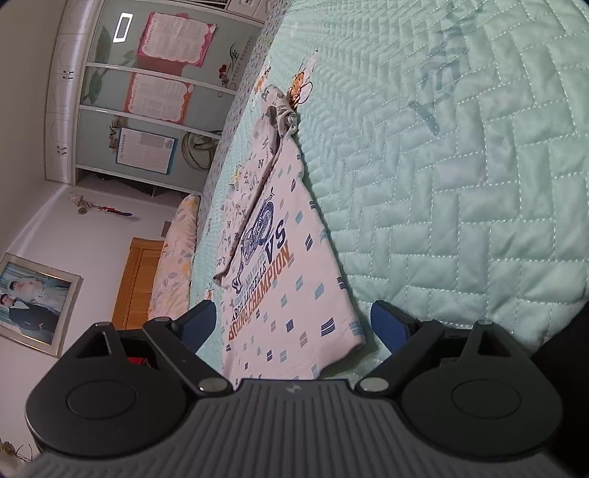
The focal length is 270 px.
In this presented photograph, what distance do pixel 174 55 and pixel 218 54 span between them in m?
0.399

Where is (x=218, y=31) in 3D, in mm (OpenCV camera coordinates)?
(-653, -1775, 1796)

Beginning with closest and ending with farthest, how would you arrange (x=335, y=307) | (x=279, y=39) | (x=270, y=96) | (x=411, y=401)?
(x=411, y=401) < (x=335, y=307) < (x=270, y=96) < (x=279, y=39)

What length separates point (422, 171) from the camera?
0.435ft

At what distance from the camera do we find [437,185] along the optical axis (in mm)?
122

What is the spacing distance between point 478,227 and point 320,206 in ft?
0.501

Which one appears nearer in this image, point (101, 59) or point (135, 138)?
point (101, 59)

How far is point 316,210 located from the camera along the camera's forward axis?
0.235 meters

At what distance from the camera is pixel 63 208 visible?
2.078 metres

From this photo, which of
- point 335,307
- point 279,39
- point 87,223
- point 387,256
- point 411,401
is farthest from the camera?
point 87,223

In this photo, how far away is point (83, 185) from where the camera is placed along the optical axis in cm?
239.8

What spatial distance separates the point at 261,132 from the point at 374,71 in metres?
0.307

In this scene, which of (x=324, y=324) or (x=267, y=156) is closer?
(x=324, y=324)

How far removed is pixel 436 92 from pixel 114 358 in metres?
0.185

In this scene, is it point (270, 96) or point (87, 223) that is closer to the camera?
point (270, 96)

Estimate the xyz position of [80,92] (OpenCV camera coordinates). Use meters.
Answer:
(-2.056, -1.411, 1.743)

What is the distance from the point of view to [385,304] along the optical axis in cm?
12.7

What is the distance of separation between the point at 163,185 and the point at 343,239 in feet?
9.637

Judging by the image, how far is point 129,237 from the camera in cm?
227.4

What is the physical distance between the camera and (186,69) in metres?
1.974

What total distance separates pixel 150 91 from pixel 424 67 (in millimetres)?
2667

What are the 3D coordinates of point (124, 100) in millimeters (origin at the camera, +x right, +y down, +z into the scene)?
(-1615, -1313, 1995)

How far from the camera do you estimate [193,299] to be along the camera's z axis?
46.46 inches
